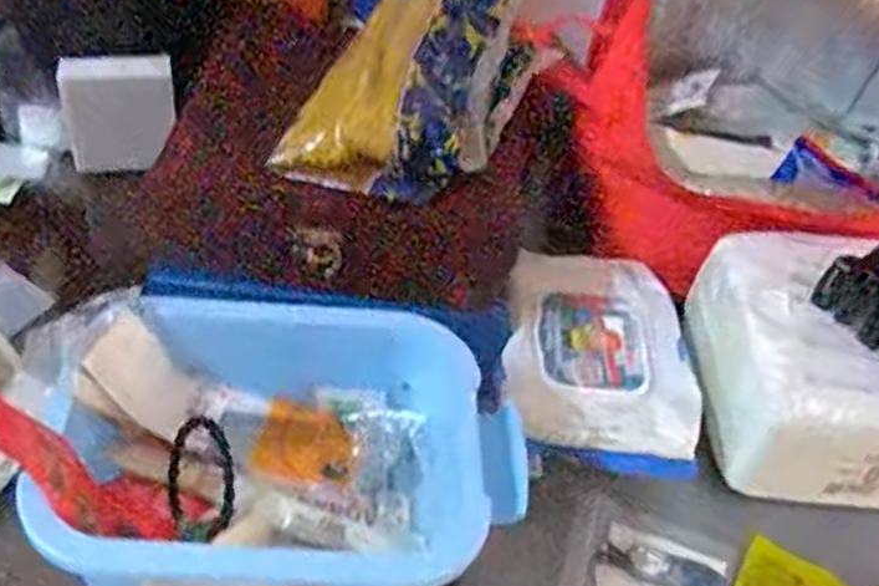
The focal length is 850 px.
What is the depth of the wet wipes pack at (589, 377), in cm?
51.2
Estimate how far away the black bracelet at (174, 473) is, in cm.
38.4
